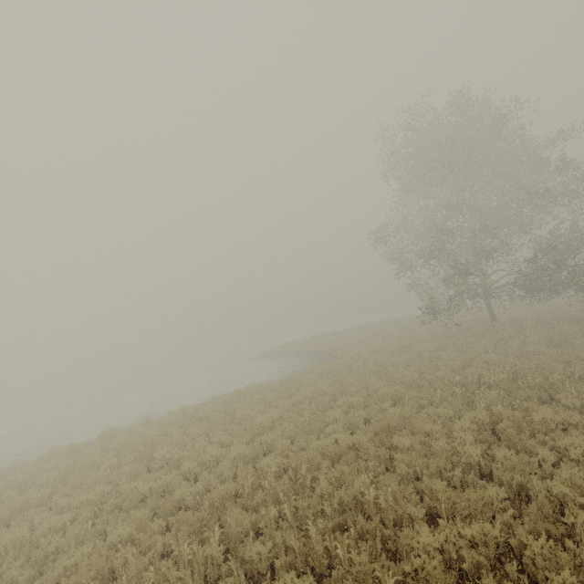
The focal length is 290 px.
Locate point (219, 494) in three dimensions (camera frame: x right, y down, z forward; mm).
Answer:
(-1949, 5429, 7844)

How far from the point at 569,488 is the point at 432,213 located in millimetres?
24735

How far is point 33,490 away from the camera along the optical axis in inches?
406

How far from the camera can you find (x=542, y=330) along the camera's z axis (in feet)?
58.2

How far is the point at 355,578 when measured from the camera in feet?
15.8

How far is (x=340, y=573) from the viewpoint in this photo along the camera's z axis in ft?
16.2

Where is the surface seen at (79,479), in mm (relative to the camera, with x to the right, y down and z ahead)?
(-7442, 6577, 10242)

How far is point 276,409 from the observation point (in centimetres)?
1304

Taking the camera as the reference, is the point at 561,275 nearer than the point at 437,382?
No

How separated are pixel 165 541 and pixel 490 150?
25.0 meters

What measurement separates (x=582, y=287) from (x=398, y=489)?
753 inches

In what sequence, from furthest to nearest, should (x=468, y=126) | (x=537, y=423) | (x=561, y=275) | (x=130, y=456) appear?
(x=468, y=126) > (x=561, y=275) > (x=130, y=456) > (x=537, y=423)

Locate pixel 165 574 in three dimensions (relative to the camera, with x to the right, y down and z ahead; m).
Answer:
(-2.37, 5.29, 5.47)

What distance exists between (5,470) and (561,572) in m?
20.6

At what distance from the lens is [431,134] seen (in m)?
22.1

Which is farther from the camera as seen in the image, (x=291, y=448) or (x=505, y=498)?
(x=291, y=448)

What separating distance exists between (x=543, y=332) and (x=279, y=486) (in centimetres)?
1877

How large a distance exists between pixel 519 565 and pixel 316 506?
368 cm

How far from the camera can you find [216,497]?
23.9ft

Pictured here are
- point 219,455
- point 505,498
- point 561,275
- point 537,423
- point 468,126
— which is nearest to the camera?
point 505,498

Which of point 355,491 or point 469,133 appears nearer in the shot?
point 355,491
